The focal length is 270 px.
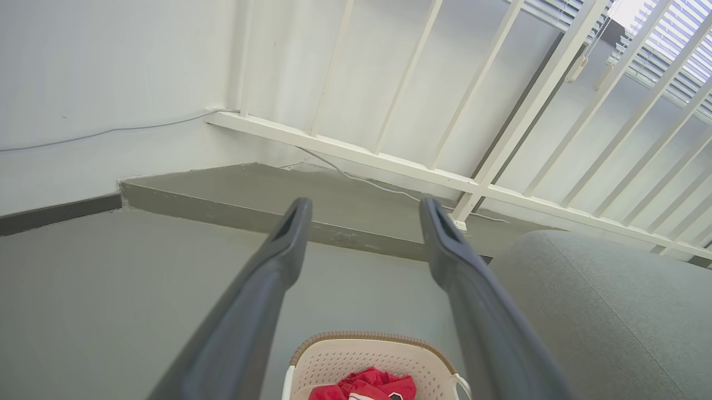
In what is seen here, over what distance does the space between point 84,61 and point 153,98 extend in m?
0.13

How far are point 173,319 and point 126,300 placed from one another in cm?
9.7

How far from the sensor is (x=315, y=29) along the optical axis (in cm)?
78.2

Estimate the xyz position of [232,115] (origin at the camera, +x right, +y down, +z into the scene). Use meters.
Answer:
(-0.319, -0.199, 0.706)

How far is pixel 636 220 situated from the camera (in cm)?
105.6

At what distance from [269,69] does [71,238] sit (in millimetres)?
605

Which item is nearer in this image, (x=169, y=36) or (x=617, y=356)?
(x=617, y=356)

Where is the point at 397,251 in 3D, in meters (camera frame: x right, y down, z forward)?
(0.133, 0.187, 0.840)

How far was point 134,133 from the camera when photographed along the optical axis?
590 mm

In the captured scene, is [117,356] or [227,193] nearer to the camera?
[117,356]

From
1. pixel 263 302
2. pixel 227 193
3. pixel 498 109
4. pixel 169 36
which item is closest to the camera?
pixel 263 302

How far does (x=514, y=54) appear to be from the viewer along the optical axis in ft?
3.02

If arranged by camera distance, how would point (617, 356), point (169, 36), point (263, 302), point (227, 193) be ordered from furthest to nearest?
point (227, 193) → point (169, 36) → point (617, 356) → point (263, 302)

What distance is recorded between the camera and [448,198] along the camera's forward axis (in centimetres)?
112.4

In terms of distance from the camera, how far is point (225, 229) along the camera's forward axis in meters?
0.72

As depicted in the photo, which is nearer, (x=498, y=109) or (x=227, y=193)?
(x=227, y=193)

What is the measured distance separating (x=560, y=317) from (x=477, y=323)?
58.7 centimetres

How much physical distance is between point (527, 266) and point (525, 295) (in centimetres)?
6.1

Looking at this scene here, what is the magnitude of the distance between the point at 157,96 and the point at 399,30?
0.70 meters

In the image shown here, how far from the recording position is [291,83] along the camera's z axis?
0.83 metres

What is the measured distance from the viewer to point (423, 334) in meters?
0.64

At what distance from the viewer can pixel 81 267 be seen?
510mm

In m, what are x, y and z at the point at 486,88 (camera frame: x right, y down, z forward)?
(0.476, -0.373, 0.973)
